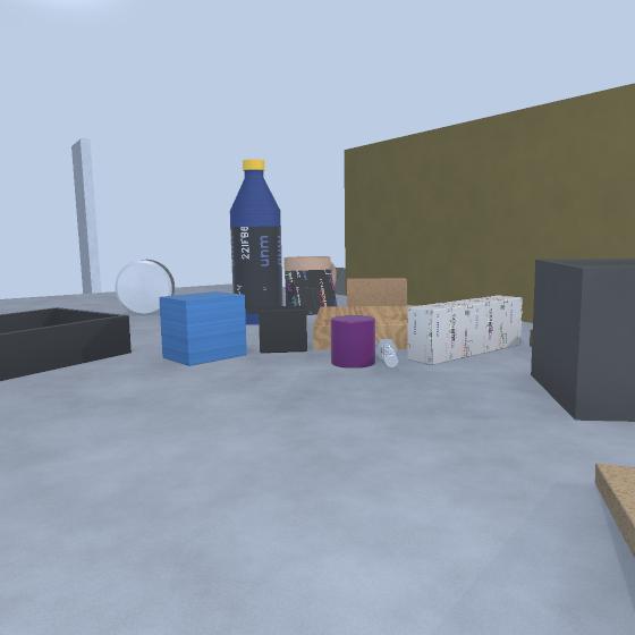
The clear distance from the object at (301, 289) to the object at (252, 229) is 1.0 inches.
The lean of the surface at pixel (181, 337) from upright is 0 deg.
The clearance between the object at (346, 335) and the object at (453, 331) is 1.3 inches.
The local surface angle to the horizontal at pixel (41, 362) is 90 deg.
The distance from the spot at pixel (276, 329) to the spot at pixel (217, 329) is 2.5 inches.
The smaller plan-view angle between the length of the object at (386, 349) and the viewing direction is 1 deg.
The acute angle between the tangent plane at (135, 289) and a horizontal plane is 90 deg.
